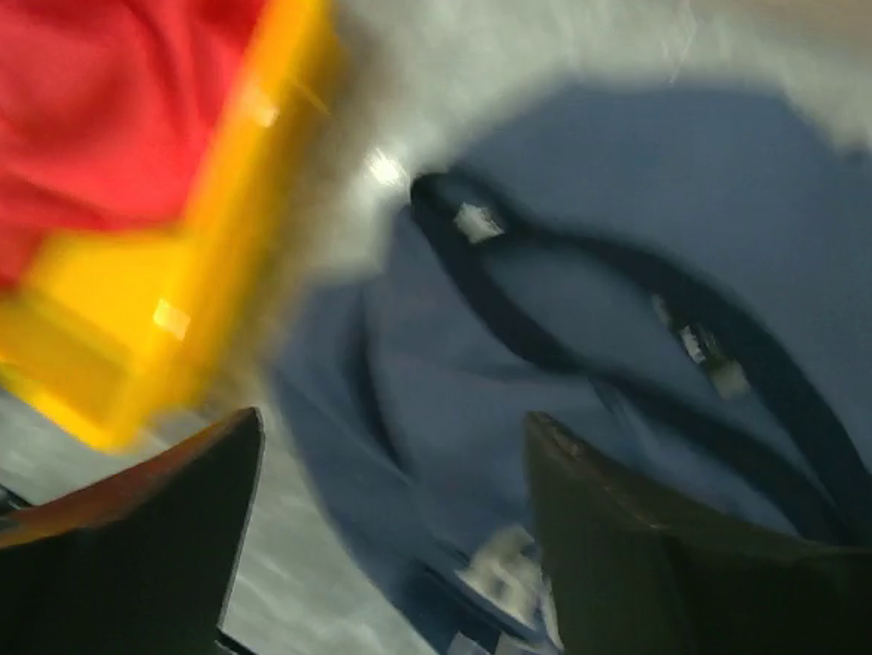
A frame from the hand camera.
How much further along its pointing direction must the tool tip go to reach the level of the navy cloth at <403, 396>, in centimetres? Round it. 6 cm.
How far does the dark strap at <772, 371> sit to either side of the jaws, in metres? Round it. Right 0.13 m.
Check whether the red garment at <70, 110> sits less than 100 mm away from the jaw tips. No.
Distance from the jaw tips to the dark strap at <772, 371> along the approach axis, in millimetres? 41 mm.
